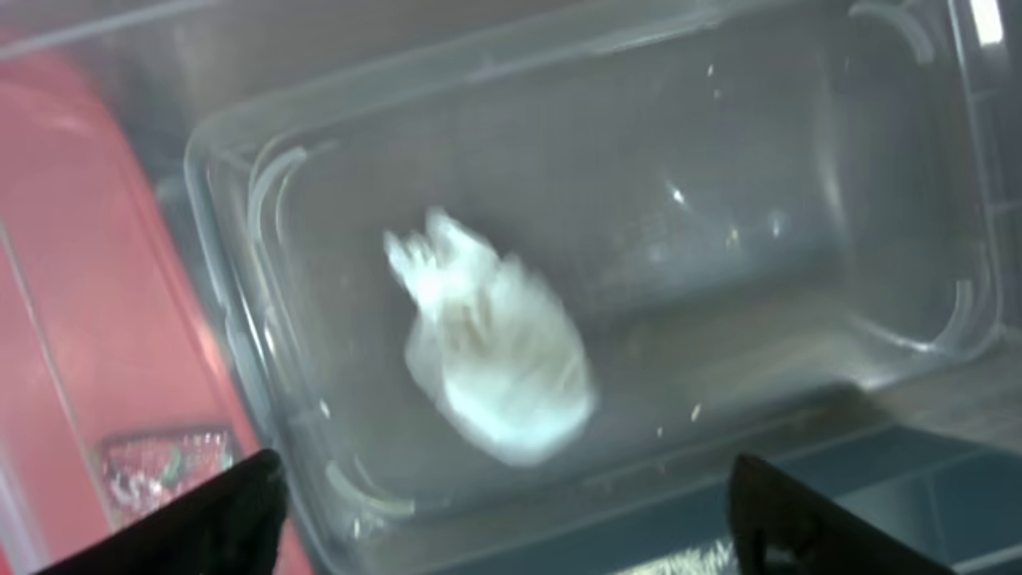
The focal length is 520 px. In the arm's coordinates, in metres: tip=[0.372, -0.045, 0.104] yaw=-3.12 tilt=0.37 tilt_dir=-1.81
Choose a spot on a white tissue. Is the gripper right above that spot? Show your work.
White tissue: pixel (495, 352)
Where the gripper would land: (479, 357)
Error right in the picture ≈ 0.006 m
Error up in the picture ≈ 0.002 m
Picture right, in the arm's axes = (cos(yaw), sin(yaw)) = (cos(-3.12), sin(-3.12)) = (-1.000, -0.022)
Picture up, in the arm's axes = (-sin(yaw), cos(yaw)) = (0.022, -1.000)
Move = error right × picture right + error up × picture up = 0.006 × (-1.000, -0.022) + 0.002 × (0.022, -1.000) = (-0.006, -0.002) m
Goal = tip + move = (0.372, -0.045) + (-0.006, -0.002) = (0.366, -0.047) m
Distance to move = √((-0.006)² + (-0.002)²) = 0.006 m
Lined up (within 0.02 m)? 0.006 < 0.02, so yes
